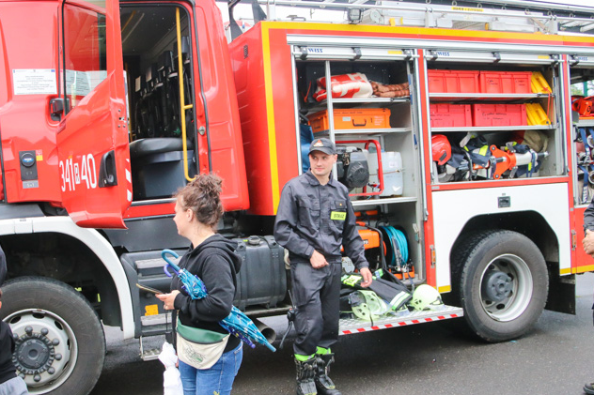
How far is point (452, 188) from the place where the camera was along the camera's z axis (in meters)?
5.52

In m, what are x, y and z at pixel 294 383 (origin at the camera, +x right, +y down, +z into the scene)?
(-0.02, 1.47, 4.92)

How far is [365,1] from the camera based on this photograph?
236 inches

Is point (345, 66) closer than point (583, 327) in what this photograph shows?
Yes

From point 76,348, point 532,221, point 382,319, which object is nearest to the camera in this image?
point 76,348

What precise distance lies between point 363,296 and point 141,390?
1.92m

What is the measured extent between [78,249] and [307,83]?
2.27 m

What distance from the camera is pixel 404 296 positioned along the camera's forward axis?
16.5ft

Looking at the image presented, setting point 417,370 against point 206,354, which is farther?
point 417,370

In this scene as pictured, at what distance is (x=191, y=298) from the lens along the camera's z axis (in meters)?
2.74

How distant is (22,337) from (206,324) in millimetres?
1888

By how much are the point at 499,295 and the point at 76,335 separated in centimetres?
371

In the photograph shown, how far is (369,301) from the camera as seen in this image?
16.6 ft

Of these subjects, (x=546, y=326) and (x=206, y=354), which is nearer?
(x=206, y=354)

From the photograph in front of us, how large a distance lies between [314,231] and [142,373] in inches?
81.1

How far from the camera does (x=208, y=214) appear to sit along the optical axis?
9.29 feet

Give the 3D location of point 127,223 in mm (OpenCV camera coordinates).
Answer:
(-1217, 189, 4486)

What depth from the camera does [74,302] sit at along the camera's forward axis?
4.15 m

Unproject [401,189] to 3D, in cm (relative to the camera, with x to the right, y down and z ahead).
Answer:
(91, -6, 557)

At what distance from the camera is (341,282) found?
493 centimetres

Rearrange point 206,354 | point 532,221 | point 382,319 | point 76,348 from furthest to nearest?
1. point 532,221
2. point 382,319
3. point 76,348
4. point 206,354

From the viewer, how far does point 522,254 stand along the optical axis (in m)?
5.85

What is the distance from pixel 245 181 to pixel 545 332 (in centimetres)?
346
